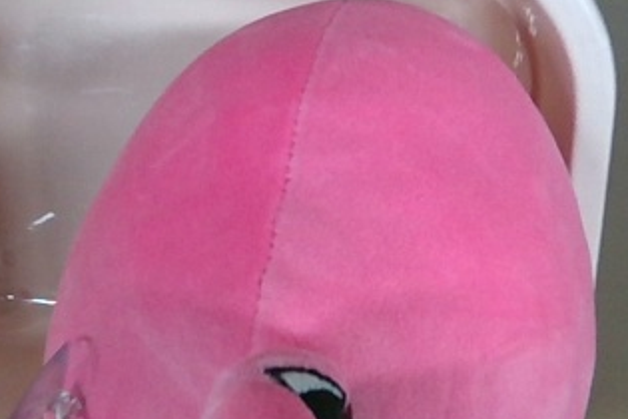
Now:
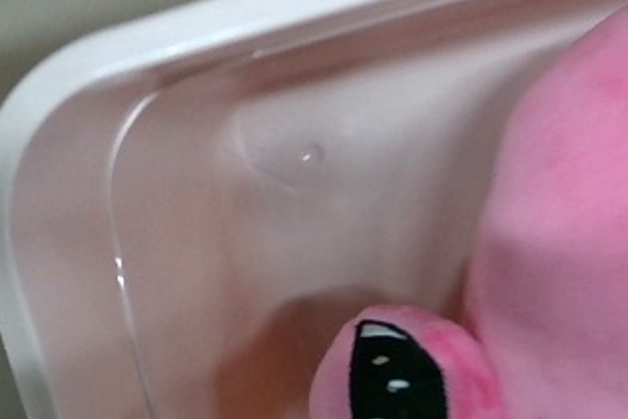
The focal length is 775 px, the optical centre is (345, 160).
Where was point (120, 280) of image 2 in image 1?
out of view
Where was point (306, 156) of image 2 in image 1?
out of view
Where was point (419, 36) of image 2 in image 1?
out of view
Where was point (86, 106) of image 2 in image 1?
out of view
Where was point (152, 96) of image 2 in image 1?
out of view
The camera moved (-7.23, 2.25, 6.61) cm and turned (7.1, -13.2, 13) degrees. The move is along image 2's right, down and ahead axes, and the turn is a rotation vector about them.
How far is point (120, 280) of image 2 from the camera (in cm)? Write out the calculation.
In image 1: out of view, so can't triangulate
Estimated depth ~ 26.1 cm
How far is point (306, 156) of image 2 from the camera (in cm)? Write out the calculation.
In image 1: out of view, so can't triangulate
Estimated depth ~ 33.7 cm
